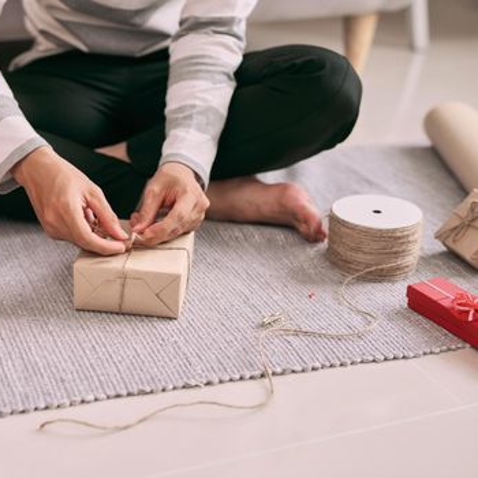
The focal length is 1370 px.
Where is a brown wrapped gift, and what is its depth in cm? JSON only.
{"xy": [135, 279], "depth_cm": 172.2}
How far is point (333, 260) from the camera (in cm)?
191.7
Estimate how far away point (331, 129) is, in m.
1.971
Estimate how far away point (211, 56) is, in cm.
195.0
